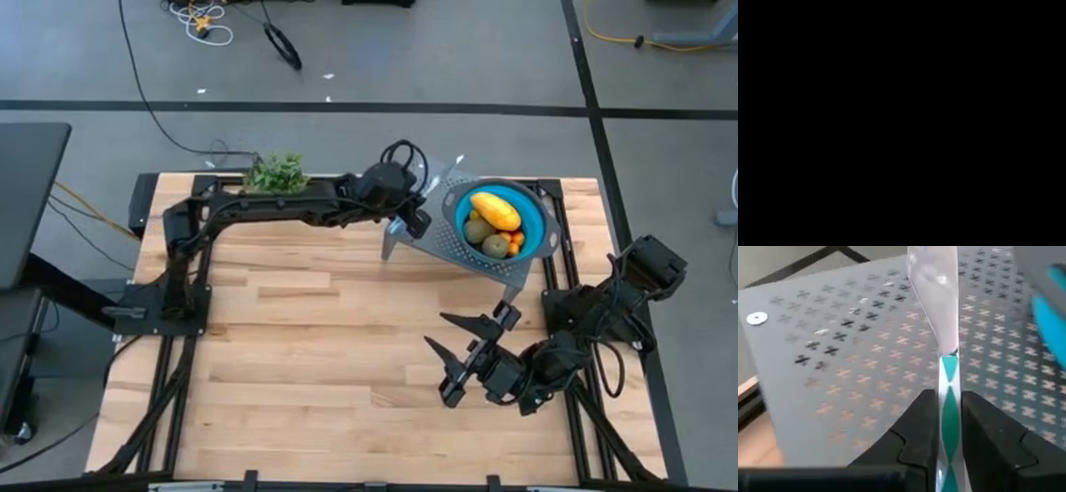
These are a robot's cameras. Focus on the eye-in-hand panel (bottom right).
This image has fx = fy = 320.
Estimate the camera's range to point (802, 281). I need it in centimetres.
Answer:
20.4
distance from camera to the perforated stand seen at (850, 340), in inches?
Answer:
7.1
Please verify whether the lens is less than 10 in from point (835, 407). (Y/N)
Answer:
Y.
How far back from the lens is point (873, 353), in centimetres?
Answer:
17.6
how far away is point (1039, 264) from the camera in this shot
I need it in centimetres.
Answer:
11.2
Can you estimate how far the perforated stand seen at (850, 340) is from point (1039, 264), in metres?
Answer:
0.107
